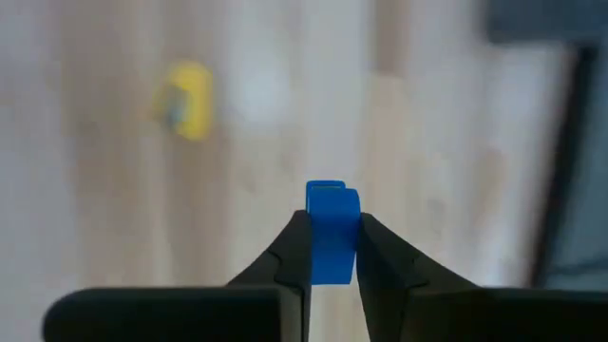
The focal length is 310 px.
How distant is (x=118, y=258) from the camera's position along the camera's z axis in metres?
0.178

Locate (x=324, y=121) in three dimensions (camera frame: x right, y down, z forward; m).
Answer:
(0.013, -0.034, 0.208)

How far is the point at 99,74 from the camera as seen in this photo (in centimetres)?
15.7

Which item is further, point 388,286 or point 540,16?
point 540,16

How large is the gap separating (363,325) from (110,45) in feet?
0.865

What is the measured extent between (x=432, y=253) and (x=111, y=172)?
0.251 meters

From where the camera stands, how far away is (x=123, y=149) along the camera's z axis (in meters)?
0.167

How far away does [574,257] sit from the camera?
0.332 meters

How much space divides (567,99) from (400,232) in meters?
0.217

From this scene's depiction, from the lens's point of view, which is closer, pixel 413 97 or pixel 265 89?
pixel 265 89

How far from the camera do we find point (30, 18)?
14.3 centimetres

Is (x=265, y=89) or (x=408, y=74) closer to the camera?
(x=265, y=89)

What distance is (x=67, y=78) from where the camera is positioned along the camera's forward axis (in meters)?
0.152

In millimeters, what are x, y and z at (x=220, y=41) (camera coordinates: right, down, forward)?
(-47, -74, 175)

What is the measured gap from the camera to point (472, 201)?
276 millimetres

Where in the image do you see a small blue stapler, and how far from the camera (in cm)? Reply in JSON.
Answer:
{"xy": [331, 201], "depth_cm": 10.3}

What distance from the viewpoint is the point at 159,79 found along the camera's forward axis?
0.548 ft

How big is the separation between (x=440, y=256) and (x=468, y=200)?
55mm
